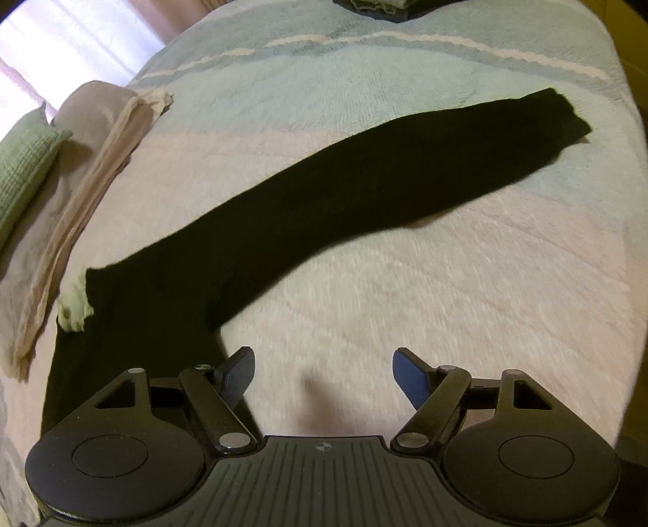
1. For the pale collar at (x=75, y=304) and the black sweater at (x=141, y=307), whose distance to the camera is larger?
The pale collar
2. I want the one farther from the camera, the spot at (x=276, y=208) or the blanket at (x=182, y=169).
The blanket at (x=182, y=169)
3. How much larger is the depth of the spot at (x=114, y=59) than that of the spot at (x=162, y=257)? Answer in m.
0.638m
4. I want to know how far the spot at (x=413, y=484) is from the camera. Answer in m.
0.043m
5. What's the z-distance of the spot at (x=215, y=140) from the camera? Answer in m.
0.395m
6. Which of the two, the spot at (x=446, y=375) or the spot at (x=98, y=251), is further from the camera?
The spot at (x=98, y=251)
7. How far is it from the black sweater at (x=141, y=307) over to the blanket at (x=182, y=169)? Answer in m.
0.217m
